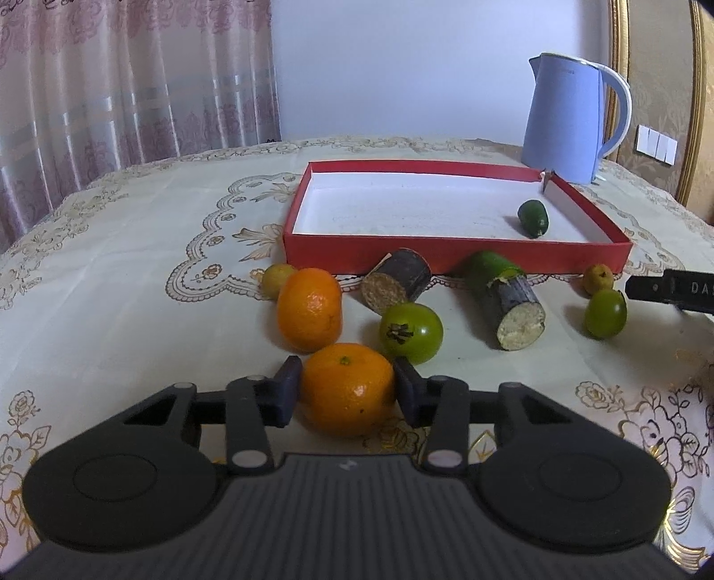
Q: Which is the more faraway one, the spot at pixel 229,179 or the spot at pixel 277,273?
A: spot at pixel 229,179
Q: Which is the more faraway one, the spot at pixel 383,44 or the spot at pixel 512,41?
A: spot at pixel 383,44
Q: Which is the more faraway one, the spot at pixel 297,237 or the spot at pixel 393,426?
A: spot at pixel 297,237
